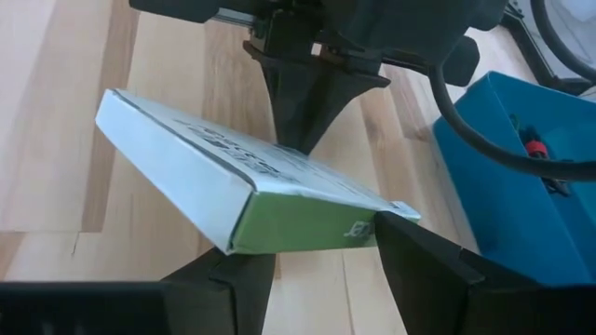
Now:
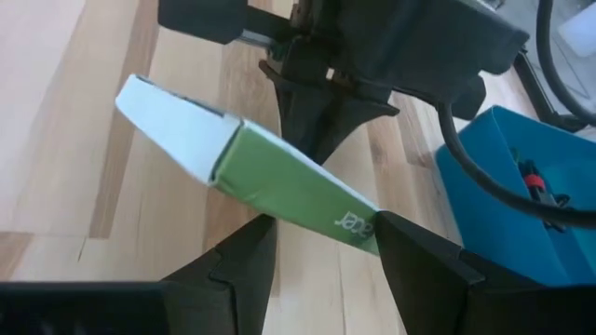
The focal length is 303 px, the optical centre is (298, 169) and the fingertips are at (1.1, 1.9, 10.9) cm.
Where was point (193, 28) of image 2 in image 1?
[166, 8]
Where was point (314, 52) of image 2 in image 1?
[297, 26]
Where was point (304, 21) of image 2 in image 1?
out of view
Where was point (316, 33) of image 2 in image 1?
[298, 6]
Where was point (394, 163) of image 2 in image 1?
[390, 139]
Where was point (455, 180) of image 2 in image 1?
[455, 153]
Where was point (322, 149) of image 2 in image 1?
[315, 128]
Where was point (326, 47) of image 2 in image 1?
[309, 21]
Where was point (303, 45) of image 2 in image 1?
[284, 19]
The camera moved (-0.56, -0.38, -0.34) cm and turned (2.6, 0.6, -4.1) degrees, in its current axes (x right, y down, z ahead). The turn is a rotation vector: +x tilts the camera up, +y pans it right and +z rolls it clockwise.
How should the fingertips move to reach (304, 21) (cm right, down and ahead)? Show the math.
Match in image 1: out of view, so can't triangulate
Estimated depth ≈ 13.9 cm
Right of the camera = (x - centre x) * depth / focal length = (304 - 298) * 13.9 / 303 = 0.3 cm
Down from the camera = (y - centre y) * depth / focal length = (21 - 169) * 13.9 / 303 = -6.8 cm
From the fingertips = (right, down, depth) - fingertips = (0.3, -6.8, 13.9) - (1.1, 1.9, 10.9) = (-0.8, -8.7, 3.0) cm
Between the fingers? no
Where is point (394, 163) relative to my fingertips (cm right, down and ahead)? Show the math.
Match in image 1: (390, 139)
Lens distortion: small
Corrected for the turn = (390, 139) rotated by (-2.6, -0.6, 4.1) degrees = (388, 159)
Parallax in x = 388 - 394 = -6 px, too small to triangulate
Estimated depth ≈ 26.7 cm
Right of the camera = (x - centre x) * depth / focal length = (394 - 298) * 26.7 / 303 = 8.5 cm
Down from the camera = (y - centre y) * depth / focal length = (163 - 169) * 26.7 / 303 = -0.5 cm
From the fingertips = (right, down, depth) - fingertips = (8.5, -0.5, 26.7) - (1.1, 1.9, 10.9) = (7.4, -2.4, 15.8) cm
Between the fingers? no
